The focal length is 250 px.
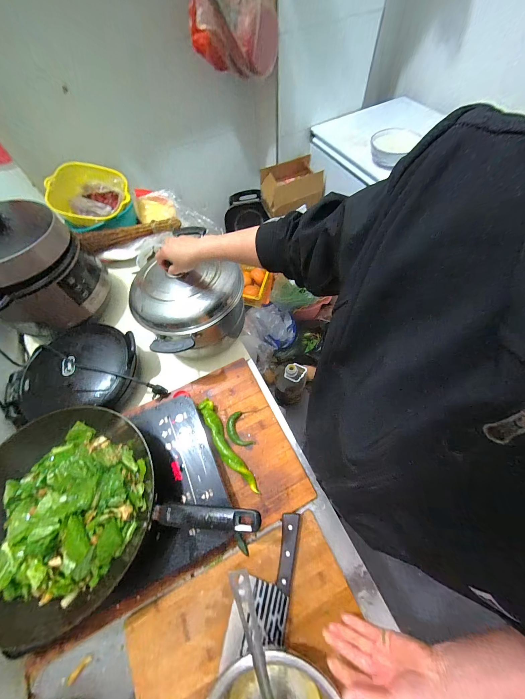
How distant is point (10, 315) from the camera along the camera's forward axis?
61.4cm

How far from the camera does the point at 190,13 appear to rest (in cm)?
77.4

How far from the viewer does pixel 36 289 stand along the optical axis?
61.4cm

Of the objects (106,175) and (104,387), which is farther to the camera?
(106,175)

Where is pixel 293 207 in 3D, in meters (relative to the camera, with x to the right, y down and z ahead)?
(0.158, -0.715, 1.281)

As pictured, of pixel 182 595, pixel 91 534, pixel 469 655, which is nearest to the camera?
pixel 469 655

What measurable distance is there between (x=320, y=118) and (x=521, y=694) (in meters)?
2.033

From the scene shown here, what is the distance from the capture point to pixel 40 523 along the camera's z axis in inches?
16.14

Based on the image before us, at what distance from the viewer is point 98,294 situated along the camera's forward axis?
0.746 meters

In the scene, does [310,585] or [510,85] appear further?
[510,85]

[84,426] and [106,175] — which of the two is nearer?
[84,426]

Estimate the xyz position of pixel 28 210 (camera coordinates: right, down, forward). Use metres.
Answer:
(-0.564, -0.336, 0.612)

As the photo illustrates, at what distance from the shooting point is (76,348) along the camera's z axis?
644 mm

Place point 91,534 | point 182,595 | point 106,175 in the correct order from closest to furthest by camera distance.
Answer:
point 91,534 < point 182,595 < point 106,175

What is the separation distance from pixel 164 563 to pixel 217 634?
14.4 cm

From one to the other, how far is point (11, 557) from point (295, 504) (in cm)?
47.3

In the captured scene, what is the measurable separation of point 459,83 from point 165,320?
4.950 feet

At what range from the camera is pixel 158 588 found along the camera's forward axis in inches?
18.56

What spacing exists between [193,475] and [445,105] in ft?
5.540

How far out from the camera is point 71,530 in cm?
40.2

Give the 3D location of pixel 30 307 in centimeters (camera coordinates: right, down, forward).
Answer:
(-56.8, -10.2, 62.2)

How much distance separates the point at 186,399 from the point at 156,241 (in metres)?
0.621

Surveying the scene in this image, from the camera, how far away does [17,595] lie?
389 mm
